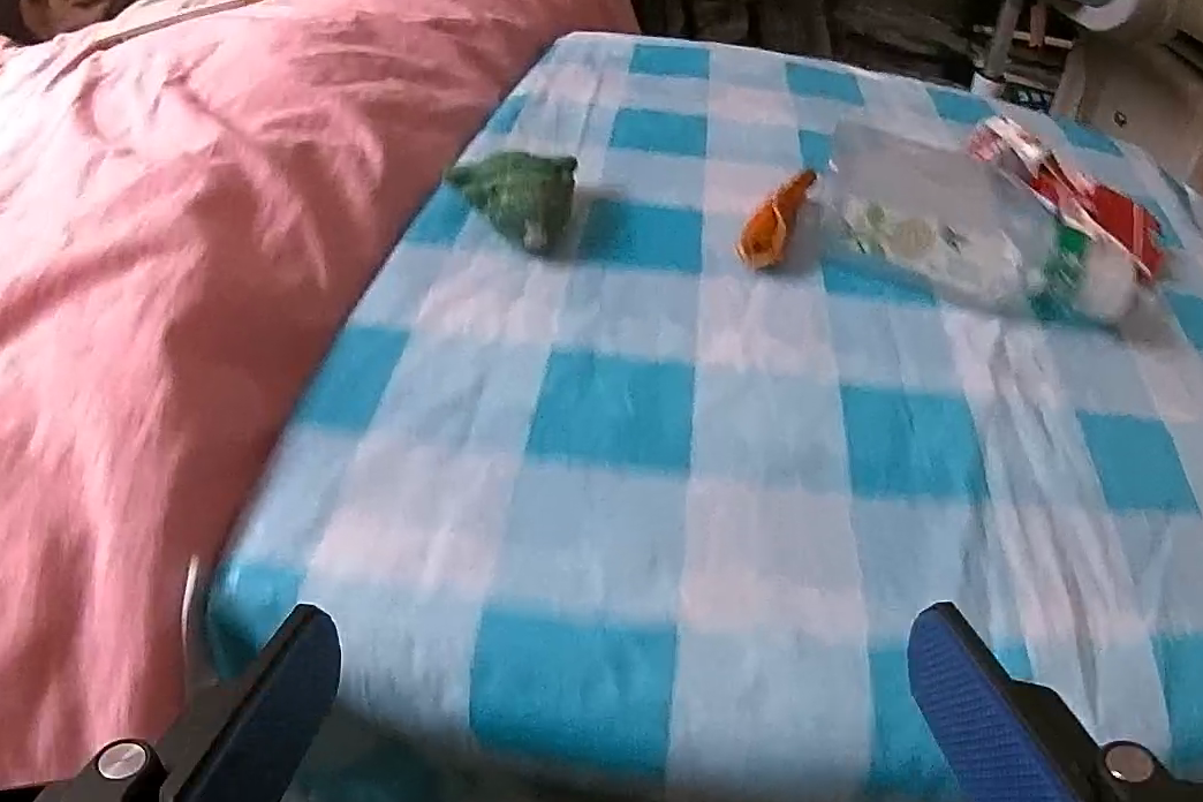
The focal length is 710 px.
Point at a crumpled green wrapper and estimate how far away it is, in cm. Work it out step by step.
Pixel: (515, 193)
Edge pixels: (463, 196), (574, 208)
Span in pixels = √((574 - 463)² + (208 - 196)²) = 112 px
Real span ≈ 5.0 cm
Distance = focal length × real span / span in pixels = 710 × 5.0 / 112 = 31.7 cm
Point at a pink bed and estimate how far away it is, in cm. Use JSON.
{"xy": [47, 307], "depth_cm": 22.5}
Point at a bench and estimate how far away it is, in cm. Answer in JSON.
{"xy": [739, 468], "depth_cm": 23.0}
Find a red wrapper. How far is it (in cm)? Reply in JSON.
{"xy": [1076, 188], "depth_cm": 34.8}
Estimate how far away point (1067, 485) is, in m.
0.229
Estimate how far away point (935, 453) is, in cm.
23.9
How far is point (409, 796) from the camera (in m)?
0.230
